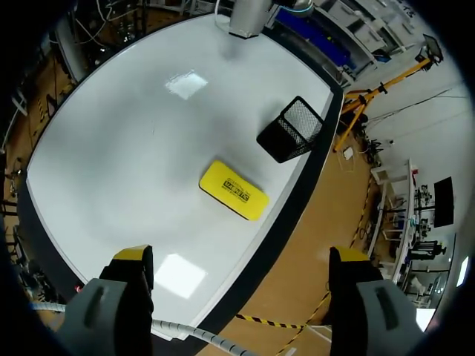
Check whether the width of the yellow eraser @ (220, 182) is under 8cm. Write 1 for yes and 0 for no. 1
